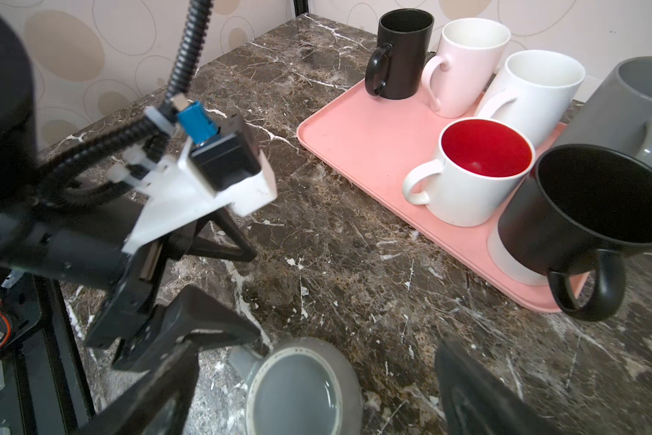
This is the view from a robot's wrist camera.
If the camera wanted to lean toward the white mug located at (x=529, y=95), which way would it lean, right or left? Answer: Right.
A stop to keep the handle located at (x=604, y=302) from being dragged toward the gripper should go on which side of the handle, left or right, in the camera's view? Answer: Left.
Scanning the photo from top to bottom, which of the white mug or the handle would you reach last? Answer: The handle.
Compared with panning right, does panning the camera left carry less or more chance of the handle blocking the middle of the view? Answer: Less.
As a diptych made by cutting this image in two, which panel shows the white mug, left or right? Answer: Right.
